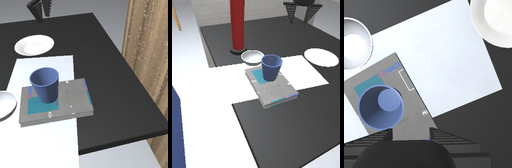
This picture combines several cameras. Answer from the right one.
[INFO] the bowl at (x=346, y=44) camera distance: 37.5 cm
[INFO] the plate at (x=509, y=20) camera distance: 36.8 cm
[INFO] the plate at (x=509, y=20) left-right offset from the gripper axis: Right by 20.2 cm
